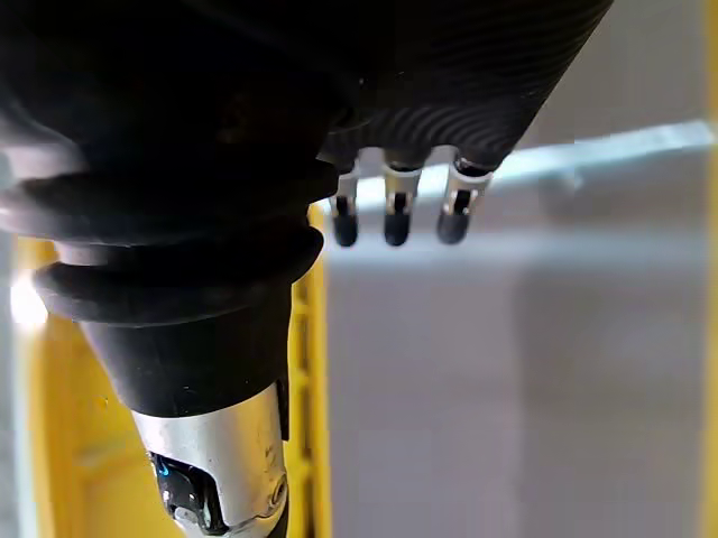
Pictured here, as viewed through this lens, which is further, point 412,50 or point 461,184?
point 461,184

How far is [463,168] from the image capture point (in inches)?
5.07

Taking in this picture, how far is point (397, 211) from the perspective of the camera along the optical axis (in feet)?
0.607

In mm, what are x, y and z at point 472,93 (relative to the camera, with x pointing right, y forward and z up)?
(25, 69, 38)

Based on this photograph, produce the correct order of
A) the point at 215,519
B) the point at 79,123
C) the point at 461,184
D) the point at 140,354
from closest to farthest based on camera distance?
the point at 79,123
the point at 140,354
the point at 215,519
the point at 461,184

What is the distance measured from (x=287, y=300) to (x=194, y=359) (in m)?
0.022

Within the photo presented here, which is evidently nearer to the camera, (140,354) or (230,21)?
(230,21)

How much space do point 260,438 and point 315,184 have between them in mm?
66

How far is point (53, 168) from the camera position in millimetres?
45

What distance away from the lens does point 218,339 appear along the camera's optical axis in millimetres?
67

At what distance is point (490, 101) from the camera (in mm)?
72

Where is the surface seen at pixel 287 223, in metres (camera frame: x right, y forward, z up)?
(-0.012, 0.066, 0.011)

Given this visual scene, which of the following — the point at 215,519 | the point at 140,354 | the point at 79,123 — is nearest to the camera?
the point at 79,123

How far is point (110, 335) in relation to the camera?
2.51 inches

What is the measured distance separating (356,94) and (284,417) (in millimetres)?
83

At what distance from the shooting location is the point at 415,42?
2.19 inches

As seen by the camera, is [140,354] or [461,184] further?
[461,184]

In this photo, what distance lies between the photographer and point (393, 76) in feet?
0.205

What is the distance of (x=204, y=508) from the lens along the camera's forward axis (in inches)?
3.55

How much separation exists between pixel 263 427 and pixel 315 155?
0.221ft

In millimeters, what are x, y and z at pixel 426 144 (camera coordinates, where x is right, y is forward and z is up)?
(20, 87, 36)

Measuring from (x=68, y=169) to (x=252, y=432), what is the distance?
68 millimetres
